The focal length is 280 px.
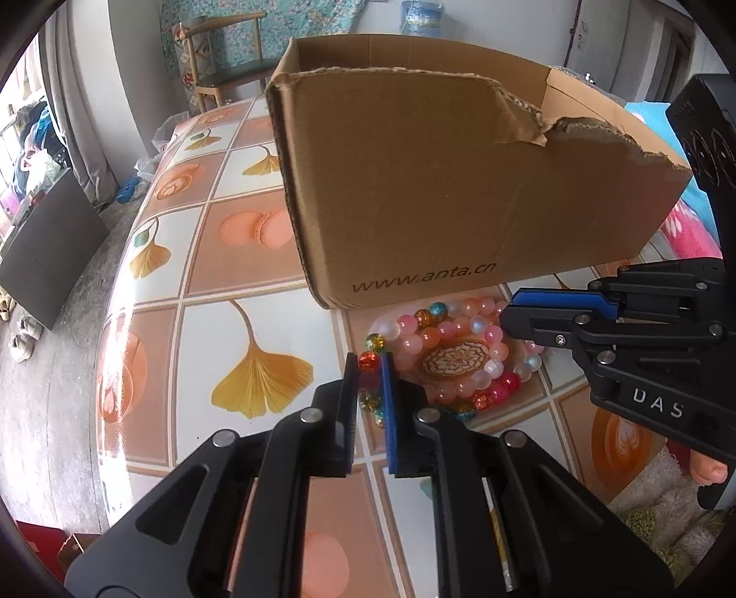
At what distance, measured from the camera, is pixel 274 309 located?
14.6 cm

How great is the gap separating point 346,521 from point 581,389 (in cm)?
13.9

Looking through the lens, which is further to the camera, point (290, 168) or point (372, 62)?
point (372, 62)

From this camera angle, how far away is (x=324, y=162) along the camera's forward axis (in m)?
0.069

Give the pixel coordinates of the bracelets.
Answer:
(442, 331)

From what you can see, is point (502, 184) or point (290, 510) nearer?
point (290, 510)

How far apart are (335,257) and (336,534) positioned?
0.115 m

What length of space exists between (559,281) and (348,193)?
159 mm

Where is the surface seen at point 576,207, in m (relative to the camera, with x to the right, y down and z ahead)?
(0.096, -0.040, 0.101)

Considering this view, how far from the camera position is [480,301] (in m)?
0.145

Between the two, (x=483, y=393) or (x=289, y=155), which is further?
(x=483, y=393)

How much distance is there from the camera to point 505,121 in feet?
0.210

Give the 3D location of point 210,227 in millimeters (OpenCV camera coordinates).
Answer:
(-117, -48, 181)

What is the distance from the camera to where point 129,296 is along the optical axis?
14.4cm

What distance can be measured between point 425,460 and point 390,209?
7.5 cm

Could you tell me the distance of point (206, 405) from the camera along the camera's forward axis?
0.113 m

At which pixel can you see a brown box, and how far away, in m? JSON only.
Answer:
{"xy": [460, 184], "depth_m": 0.082}

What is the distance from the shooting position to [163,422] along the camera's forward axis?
10.5 centimetres

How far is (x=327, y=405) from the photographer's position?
0.272 ft
